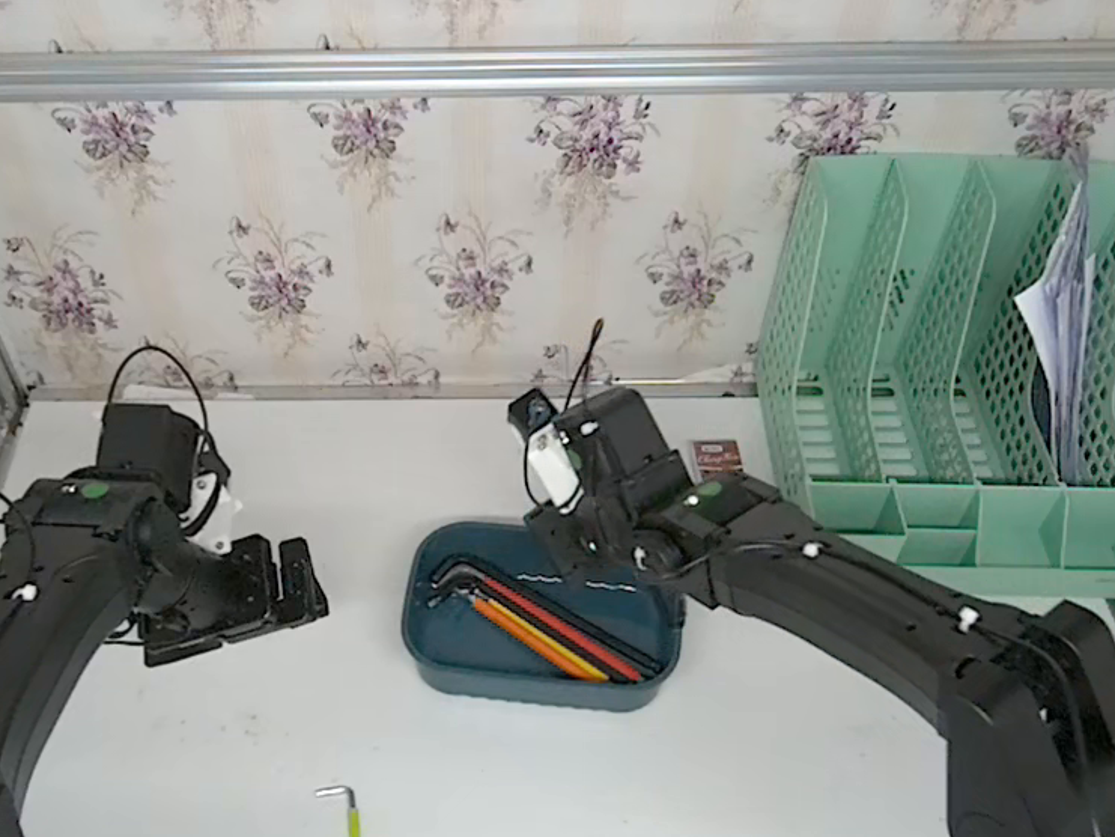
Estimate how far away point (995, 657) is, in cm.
53.2
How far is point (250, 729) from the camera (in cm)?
97.1
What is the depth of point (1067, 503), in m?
1.024
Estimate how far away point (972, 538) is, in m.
1.033
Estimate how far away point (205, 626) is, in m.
0.764
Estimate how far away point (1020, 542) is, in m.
1.062
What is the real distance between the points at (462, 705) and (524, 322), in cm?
44.8
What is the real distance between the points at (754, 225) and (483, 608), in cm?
48.6
